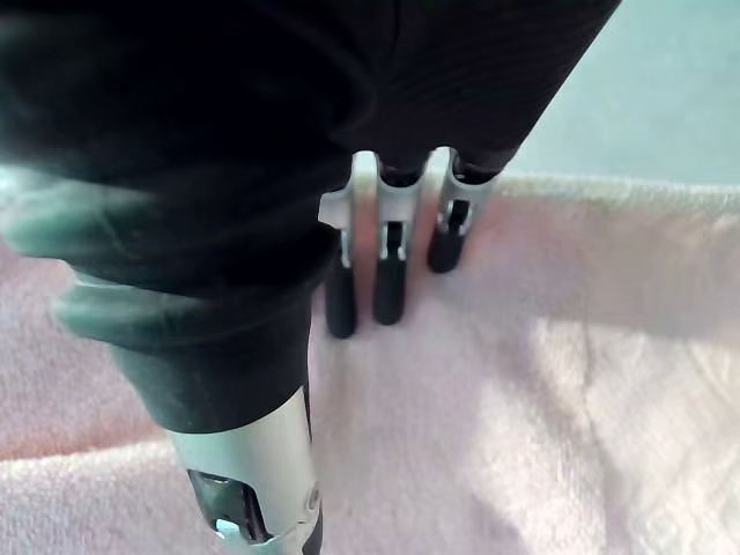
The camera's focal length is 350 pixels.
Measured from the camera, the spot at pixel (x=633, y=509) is 17.4 cm away.
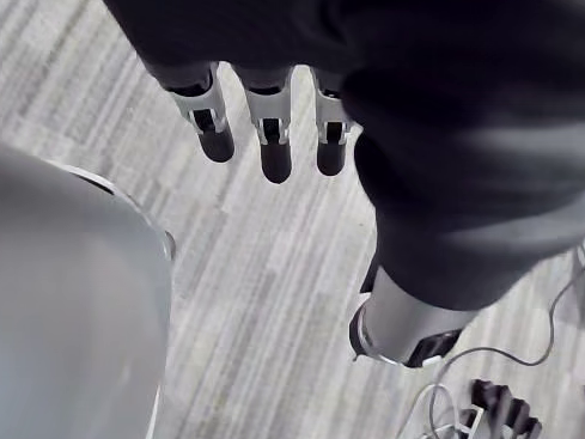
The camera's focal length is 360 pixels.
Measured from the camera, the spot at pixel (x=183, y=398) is 59.0 cm away.
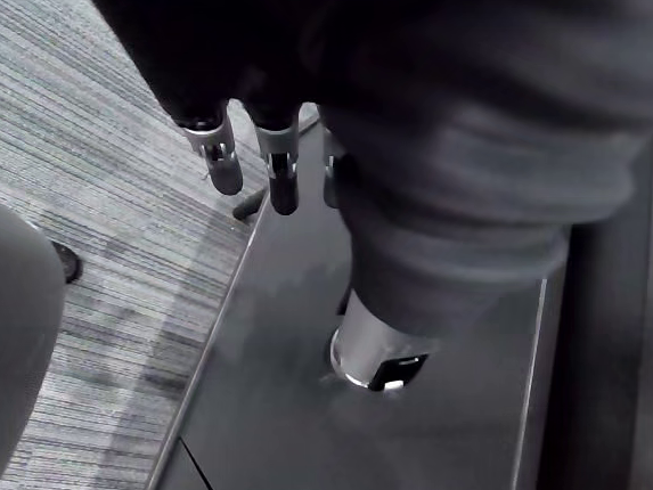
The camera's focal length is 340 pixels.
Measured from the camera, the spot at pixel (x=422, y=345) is 10.7 cm away.
